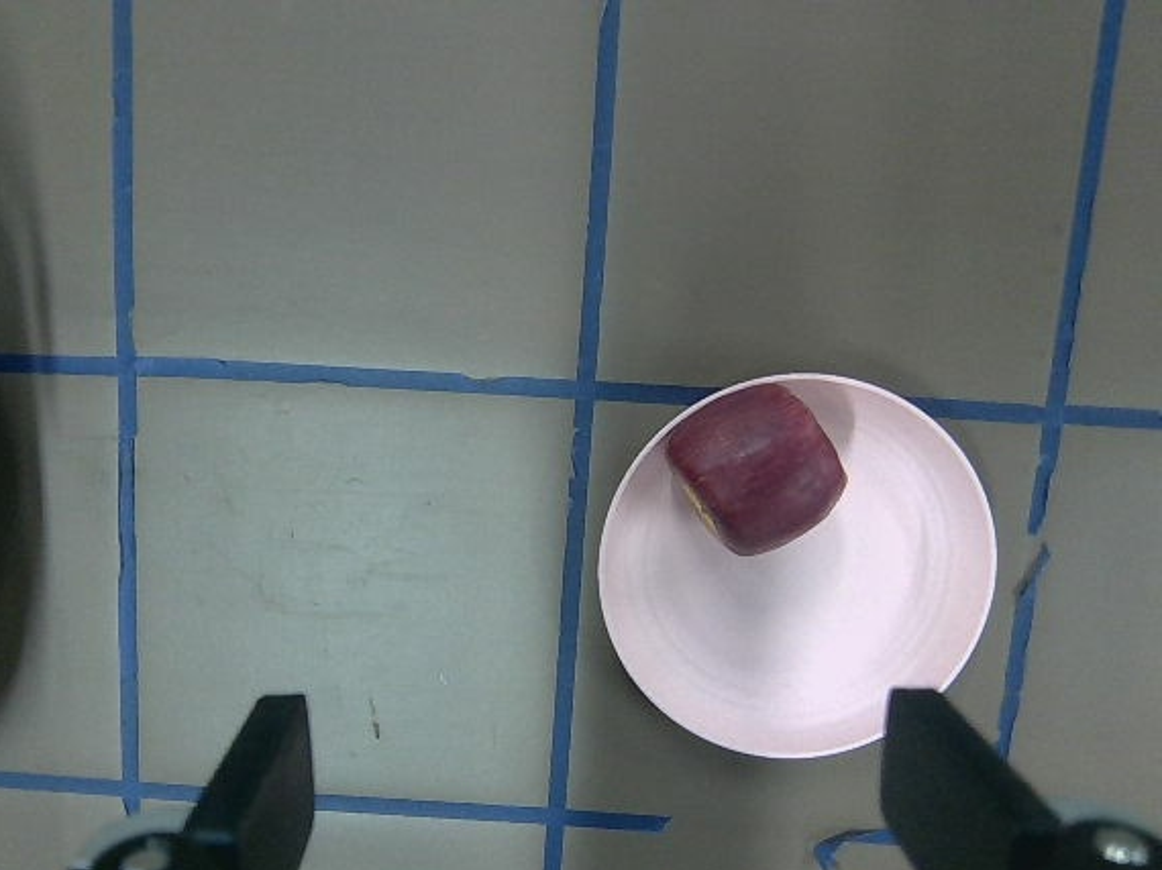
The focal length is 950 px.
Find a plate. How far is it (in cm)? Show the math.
Pixel: (775, 653)
Endpoints: (636, 684), (955, 443)
Apparent size = sqrt((955 - 636)^2 + (684 - 443)^2) = 400 px
True size ≈ 19.5 cm
Distance = focal length * true size / apparent size = 950 * 19.5 / 400 = 46.3 cm
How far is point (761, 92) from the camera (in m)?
0.462
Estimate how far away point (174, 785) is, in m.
0.530
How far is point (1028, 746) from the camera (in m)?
0.512
